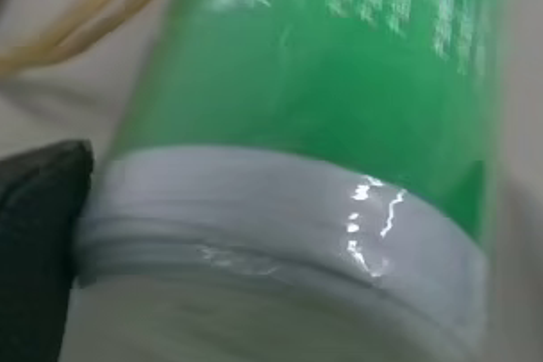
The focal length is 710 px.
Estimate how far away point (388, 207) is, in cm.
7.5
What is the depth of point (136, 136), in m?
0.083
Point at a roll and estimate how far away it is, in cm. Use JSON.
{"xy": [286, 225], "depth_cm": 7.2}
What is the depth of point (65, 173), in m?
0.083
